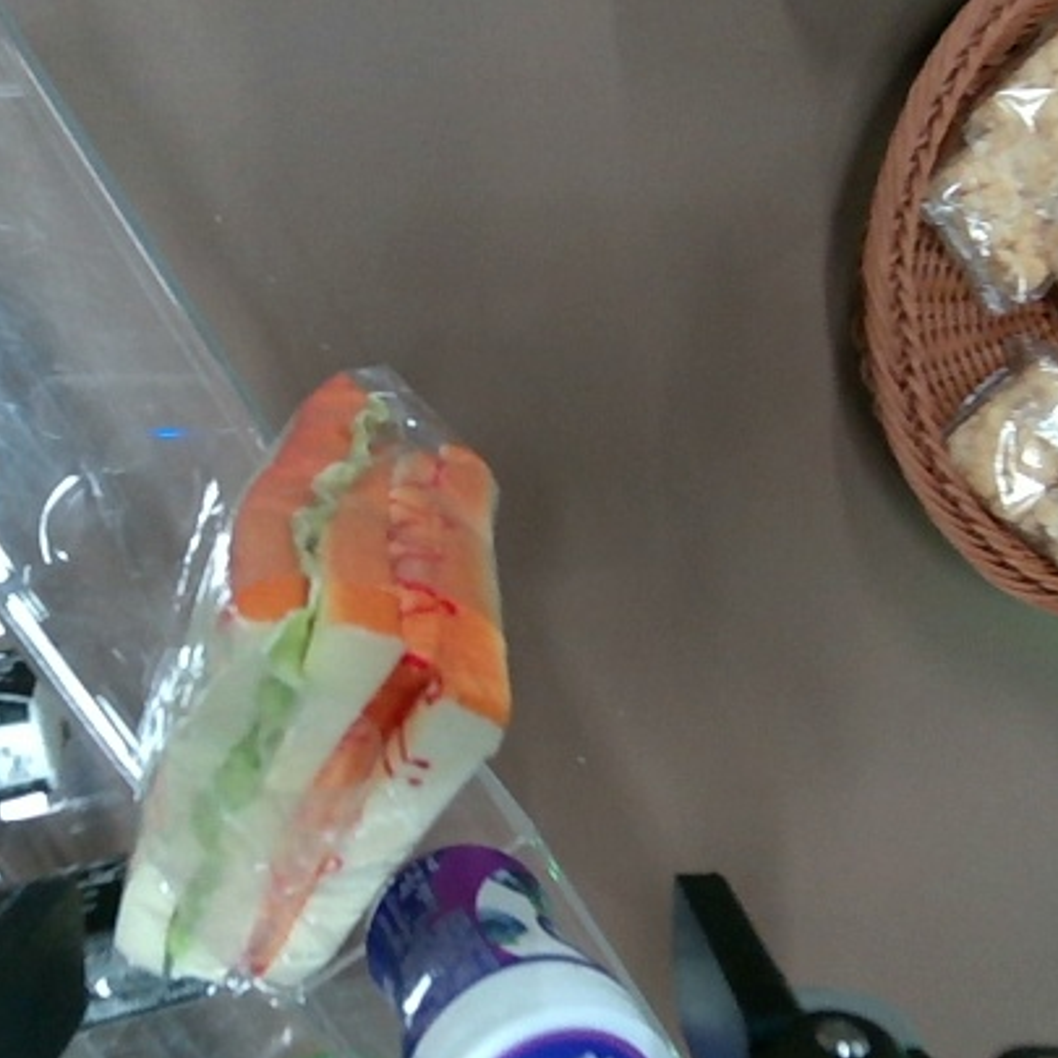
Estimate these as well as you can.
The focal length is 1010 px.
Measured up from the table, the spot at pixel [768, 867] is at 0mm.
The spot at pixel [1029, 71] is 37mm above the table.
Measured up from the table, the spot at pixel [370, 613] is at 256mm.
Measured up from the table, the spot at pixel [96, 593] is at 145mm.
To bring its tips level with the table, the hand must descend 256mm.
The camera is 401mm above the table.
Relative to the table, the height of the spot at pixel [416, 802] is 243mm.
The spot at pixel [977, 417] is 34mm above the table.
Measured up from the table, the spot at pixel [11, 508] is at 144mm.
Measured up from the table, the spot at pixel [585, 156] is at 0mm.
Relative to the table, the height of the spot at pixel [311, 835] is 229mm.
